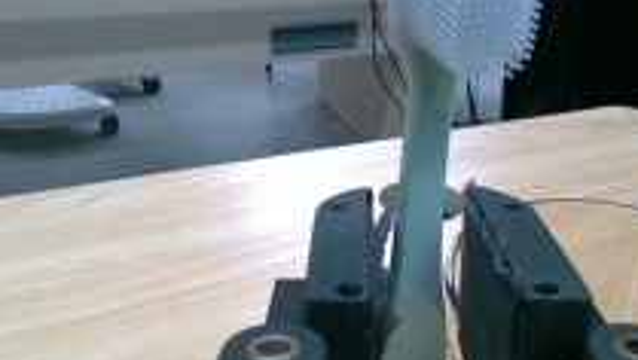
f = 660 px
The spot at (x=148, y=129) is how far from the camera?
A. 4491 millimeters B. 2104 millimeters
B
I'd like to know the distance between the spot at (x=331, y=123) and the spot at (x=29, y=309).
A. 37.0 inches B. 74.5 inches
B
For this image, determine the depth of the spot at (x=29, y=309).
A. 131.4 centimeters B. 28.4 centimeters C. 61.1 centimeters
B
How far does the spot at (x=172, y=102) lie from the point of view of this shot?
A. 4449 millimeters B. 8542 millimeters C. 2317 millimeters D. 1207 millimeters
C
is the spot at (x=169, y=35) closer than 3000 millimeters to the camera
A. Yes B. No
A
